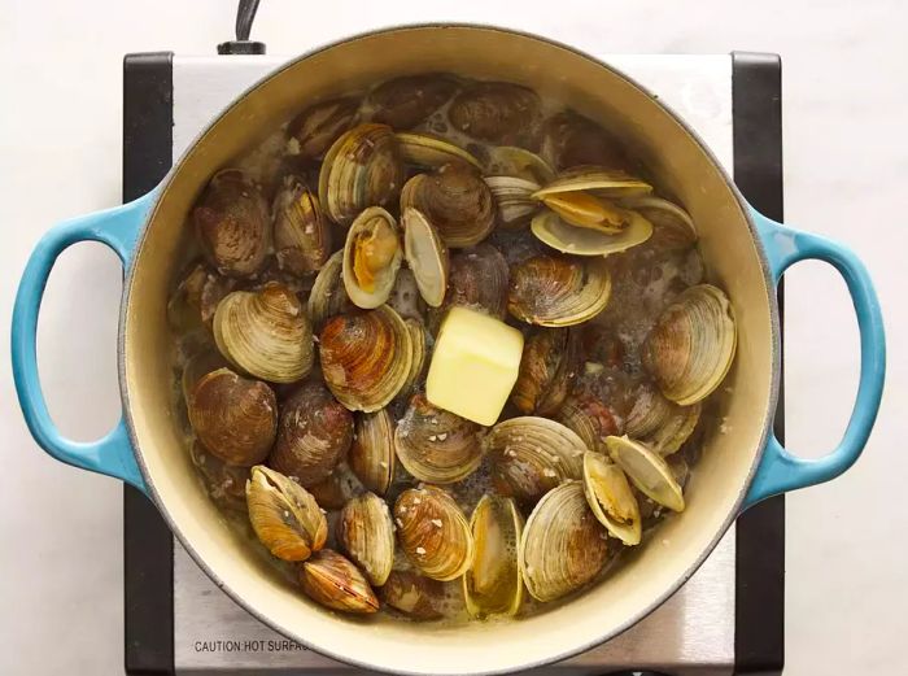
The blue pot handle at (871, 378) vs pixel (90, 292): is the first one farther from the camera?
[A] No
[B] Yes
[A] No
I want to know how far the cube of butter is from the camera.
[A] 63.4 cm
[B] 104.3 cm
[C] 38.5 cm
[A] 63.4 cm
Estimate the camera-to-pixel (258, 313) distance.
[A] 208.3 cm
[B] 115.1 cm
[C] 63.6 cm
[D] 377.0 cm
[C] 63.6 cm
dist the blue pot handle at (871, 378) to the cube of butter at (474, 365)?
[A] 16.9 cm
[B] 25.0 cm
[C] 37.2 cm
[A] 16.9 cm
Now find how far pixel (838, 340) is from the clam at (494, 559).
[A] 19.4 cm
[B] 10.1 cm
[A] 19.4 cm
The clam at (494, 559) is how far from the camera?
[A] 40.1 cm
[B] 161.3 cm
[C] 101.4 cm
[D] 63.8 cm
[D] 63.8 cm
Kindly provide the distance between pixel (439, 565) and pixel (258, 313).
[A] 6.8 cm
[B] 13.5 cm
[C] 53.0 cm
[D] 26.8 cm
[B] 13.5 cm
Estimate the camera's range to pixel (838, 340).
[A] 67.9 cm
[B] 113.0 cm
[A] 67.9 cm
